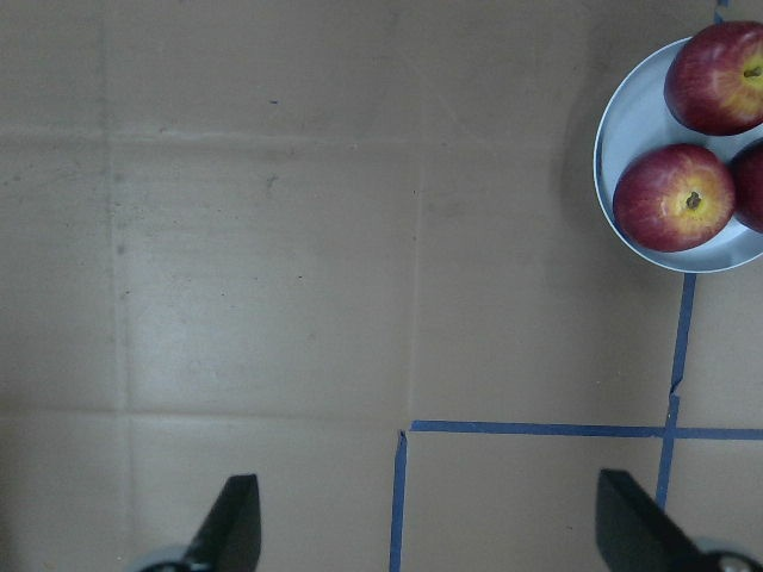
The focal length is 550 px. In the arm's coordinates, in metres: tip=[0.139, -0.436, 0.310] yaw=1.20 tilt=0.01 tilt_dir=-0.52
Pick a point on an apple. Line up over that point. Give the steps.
Apple: at (713, 80)
Spot straight below the gripper: (400, 316)
Gap right in the image ≈ 0.215 m
Gap up in the image ≈ 0.174 m
Image right, in the arm's axes = (cos(yaw), sin(yaw)) = (cos(1.20), sin(1.20)) = (0.362, 0.932)
Image up, in the arm's axes = (-sin(yaw), cos(yaw)) = (-0.932, 0.362)
Move = gap right * image right + gap up * image up = 0.215 * (0.362, 0.932) + 0.174 * (-0.932, 0.362) = (-0.084, 0.263) m
Target = tip + move = (0.139, -0.436) + (-0.084, 0.263) = (0.055, -0.173) m
Distance to move = sqrt((-0.084)^2 + 0.263^2) = 0.276 m
Lined up to begin with (within 0.02 m)? 0.276 >= 0.02, so no
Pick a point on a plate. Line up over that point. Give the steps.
Plate: at (637, 124)
Spot straight below the gripper: (400, 316)
Gap right in the image ≈ 0.191 m
Gap up in the image ≈ 0.156 m
Image right, in the arm's axes = (cos(yaw), sin(yaw)) = (cos(1.20), sin(1.20)) = (0.362, 0.932)
Image up, in the arm's axes = (-sin(yaw), cos(yaw)) = (-0.932, 0.362)
Move = gap right * image right + gap up * image up = 0.191 * (0.362, 0.932) + 0.156 * (-0.932, 0.362) = (-0.076, 0.234) m
Target = tip + move = (0.139, -0.436) + (-0.076, 0.234) = (0.063, -0.202) m
Distance to move = sqrt((-0.076)^2 + 0.234^2) = 0.246 m
Lined up to begin with (within 0.02 m)? 0.246 >= 0.02, so no
